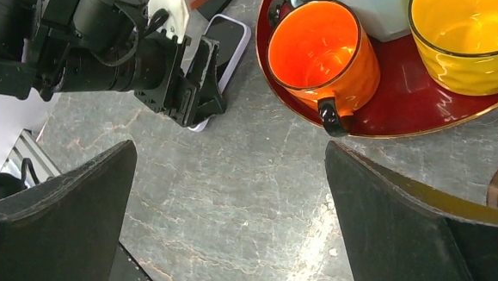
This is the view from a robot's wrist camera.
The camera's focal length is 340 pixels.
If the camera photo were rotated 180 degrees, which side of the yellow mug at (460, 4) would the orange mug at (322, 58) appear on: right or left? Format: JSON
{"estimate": "right"}
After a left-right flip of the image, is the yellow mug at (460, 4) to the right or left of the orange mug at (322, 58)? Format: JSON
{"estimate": "left"}
